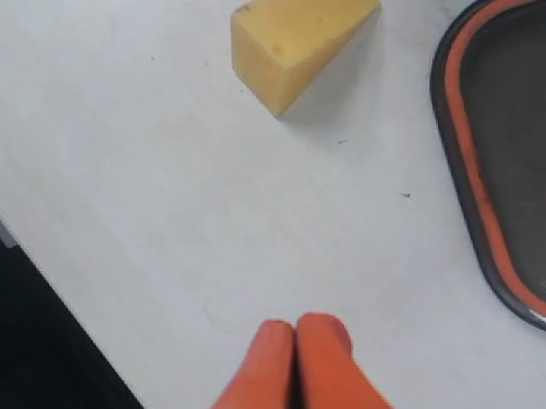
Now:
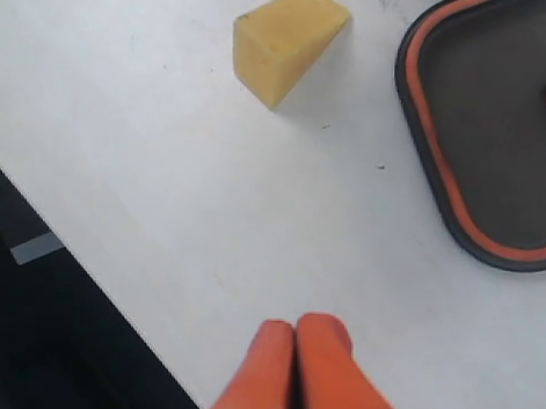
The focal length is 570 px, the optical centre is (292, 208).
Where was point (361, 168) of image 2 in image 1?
[381, 194]
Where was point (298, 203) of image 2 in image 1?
[304, 232]
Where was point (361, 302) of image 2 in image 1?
[373, 355]
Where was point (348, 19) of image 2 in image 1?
[375, 9]
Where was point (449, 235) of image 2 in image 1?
[484, 283]
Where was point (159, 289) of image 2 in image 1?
[140, 321]
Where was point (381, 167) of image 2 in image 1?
[407, 195]
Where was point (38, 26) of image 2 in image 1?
[5, 0]
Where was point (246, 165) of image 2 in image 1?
[244, 182]
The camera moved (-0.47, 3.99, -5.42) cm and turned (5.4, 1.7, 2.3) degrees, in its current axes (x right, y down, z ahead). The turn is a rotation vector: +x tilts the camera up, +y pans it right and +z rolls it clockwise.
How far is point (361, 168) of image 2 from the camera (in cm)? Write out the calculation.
Match in image 1: (381, 194)
Lens distortion: small
Without the rotation = (381, 194) rotated by (-5.4, -1.7, -2.3) degrees = (364, 245)
Shift in y = 245 - 168 = 77 px
Pixels from centre = 245 - 208 = 37 px
Depth = (focal length * move down - pixels from centre * move ahead) / shift = (570 * 3.99 - 37 * (-5.42)) / 77 = (2274.3 - (-200.54)) / 77 = 2474.84 / 77 = 32.1 cm
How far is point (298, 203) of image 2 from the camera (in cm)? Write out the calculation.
Match in image 1: (304, 232)
Lens distortion: small
Without the rotation = (304, 232) rotated by (-5.4, -1.7, -2.3) degrees = (289, 286)
Shift in y = 286 - 203 = 83 px
Pixels from centre = 286 - 208 = 78 px
Depth = (focal length * move down - pixels from centre * move ahead) / shift = (570 * 3.99 - 78 * (-5.42)) / 83 = (2274.3 - (-422.76)) / 83 = 2697.06 / 83 = 32.5 cm
